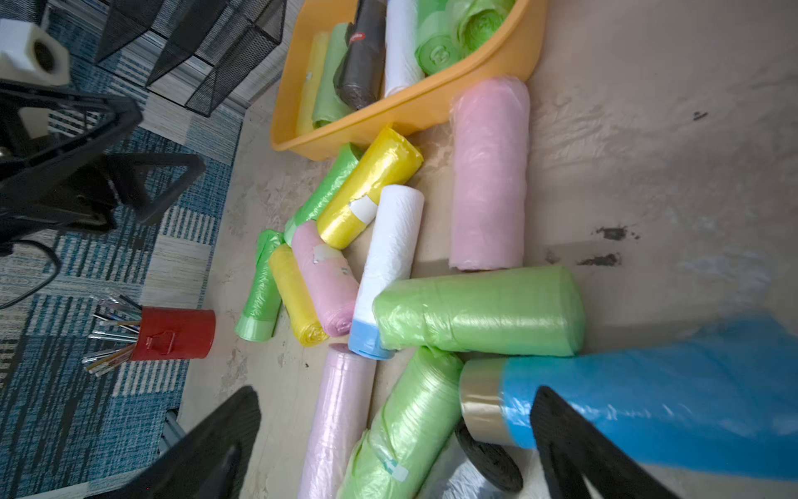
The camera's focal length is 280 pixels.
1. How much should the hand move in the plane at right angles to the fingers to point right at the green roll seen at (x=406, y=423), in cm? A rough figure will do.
1 cm to the right and 10 cm down should do it.
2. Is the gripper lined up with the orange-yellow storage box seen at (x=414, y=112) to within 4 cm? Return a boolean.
false
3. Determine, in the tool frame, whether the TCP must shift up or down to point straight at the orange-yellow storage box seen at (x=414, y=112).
In gripper coordinates, pointing straight at the orange-yellow storage box seen at (x=414, y=112) requires the gripper to move up.
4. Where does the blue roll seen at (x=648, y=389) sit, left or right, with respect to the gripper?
For the blue roll seen at (x=648, y=389), it's right.
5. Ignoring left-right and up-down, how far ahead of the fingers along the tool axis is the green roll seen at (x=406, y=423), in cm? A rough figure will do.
6 cm.
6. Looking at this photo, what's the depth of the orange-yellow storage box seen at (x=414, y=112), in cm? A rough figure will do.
It's about 26 cm away.
